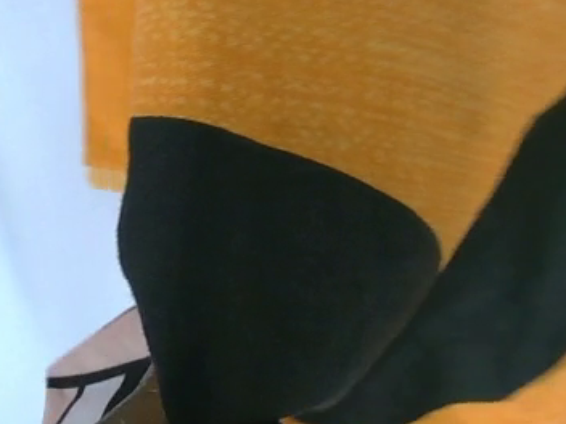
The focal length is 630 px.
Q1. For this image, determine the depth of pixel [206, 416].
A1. 8.9 cm

